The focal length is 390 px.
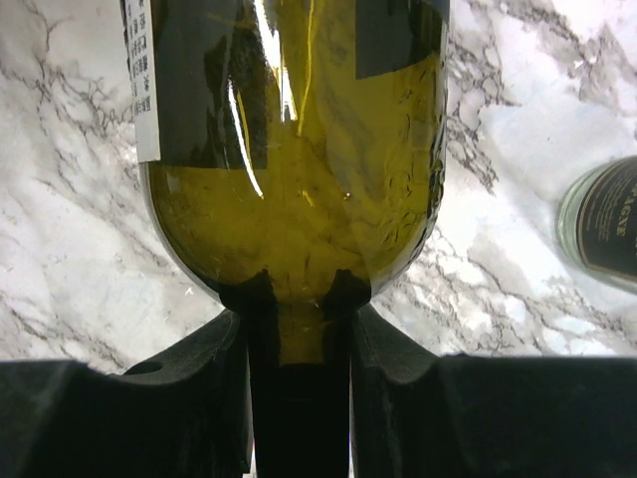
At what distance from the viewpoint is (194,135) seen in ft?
0.229

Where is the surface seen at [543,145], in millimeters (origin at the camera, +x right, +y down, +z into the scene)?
(146, -63, 253)

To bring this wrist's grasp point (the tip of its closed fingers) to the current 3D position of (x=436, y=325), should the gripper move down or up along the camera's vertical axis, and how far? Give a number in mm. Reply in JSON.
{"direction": "down", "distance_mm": 38}

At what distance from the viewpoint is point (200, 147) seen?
7.0 centimetres

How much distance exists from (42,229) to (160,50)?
0.248 metres

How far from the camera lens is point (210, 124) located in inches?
2.68

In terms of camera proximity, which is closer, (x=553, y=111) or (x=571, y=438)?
(x=571, y=438)

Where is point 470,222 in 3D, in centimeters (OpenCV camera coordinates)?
(9.9, -1.3, 26.0)

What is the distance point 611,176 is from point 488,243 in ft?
0.255

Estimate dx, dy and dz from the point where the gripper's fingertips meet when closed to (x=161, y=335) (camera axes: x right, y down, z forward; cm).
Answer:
(-10.5, 4.5, 12.0)

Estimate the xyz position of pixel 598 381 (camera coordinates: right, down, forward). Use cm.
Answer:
(2.3, 1.2, 3.2)

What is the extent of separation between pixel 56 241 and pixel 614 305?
1.263 ft

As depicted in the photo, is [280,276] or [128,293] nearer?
[280,276]

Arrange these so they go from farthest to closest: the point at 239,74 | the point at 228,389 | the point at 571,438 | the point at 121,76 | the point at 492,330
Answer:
the point at 492,330, the point at 121,76, the point at 228,389, the point at 239,74, the point at 571,438

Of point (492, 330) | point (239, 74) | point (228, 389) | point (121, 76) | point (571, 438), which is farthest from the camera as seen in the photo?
point (492, 330)

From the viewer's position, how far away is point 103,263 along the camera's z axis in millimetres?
262

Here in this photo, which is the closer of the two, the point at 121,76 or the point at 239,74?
the point at 239,74

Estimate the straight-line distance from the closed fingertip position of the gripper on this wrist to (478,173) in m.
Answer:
0.165

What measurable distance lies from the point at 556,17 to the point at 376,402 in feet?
0.924

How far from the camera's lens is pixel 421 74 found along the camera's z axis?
7.2 cm

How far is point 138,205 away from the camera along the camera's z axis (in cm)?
25.6

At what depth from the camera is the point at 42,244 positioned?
260 mm

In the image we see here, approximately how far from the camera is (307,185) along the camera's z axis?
0.068 m

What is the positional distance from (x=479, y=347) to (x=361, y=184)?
24.1 centimetres

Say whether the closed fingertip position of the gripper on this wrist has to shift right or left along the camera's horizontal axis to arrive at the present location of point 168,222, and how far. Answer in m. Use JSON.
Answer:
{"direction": "left", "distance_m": 0.025}

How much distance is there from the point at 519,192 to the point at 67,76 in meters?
0.302

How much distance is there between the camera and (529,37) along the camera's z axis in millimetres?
244
